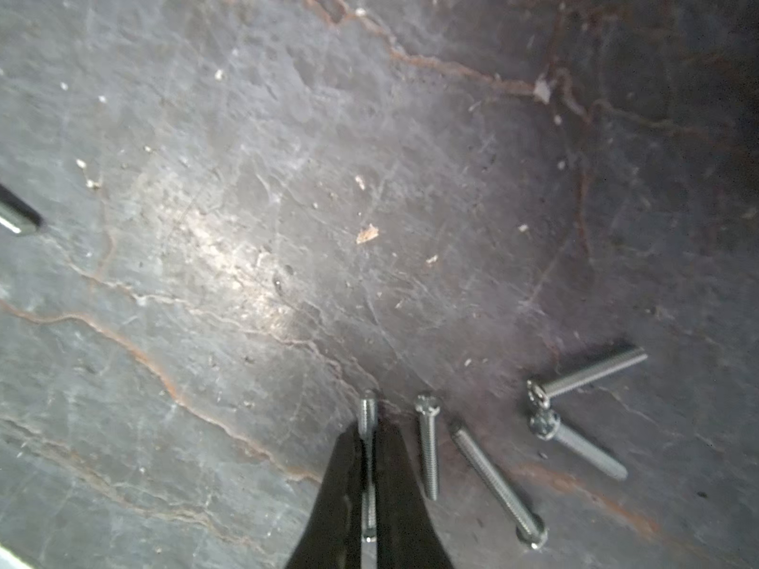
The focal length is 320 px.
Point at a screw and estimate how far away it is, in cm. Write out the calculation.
Pixel: (531, 528)
Edges: (459, 422), (541, 546)
Apparent size = sqrt((541 - 459)^2 + (546 - 422)^2) = 149 px
Actual size ≈ 4.9 cm
Depth = focal length * actual size / apparent size = 320 * 4.9 / 149 = 10.5 cm
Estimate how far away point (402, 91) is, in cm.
8.1
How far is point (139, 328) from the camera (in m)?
0.094
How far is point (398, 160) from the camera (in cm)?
8.4
